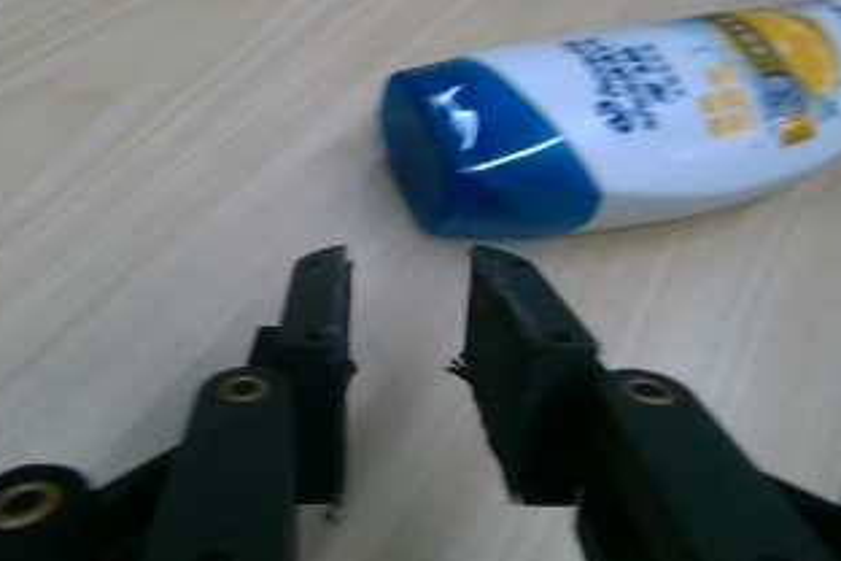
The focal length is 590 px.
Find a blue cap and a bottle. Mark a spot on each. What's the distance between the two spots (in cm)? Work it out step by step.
Blue cap: pixel (494, 182), depth ≈ 14.3 cm
Bottle: pixel (637, 125), depth ≈ 15.0 cm
Gap across the image ≈ 4.2 cm
Depth gap = 15.0 - 14.3 = 0.7 cm
Straight-line distance = √(gap across the image² + depth gap²) = √(4.2² + 0.7²) = 4.3 cm
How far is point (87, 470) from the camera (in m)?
0.12
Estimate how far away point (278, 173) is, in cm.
16.8
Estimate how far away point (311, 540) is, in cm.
12.1
